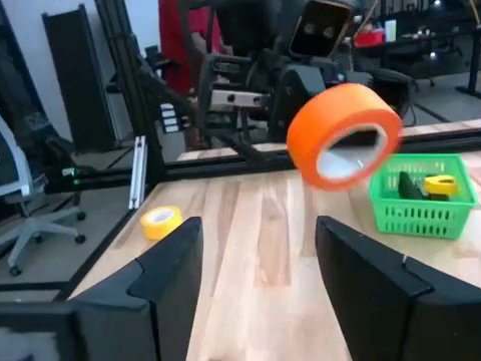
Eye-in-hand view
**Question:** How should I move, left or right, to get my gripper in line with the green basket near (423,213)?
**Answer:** Right.

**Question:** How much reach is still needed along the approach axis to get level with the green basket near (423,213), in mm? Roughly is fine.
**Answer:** About 246 mm.

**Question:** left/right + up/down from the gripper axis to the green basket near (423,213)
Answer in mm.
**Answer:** 210 mm to the right, then 117 mm down.

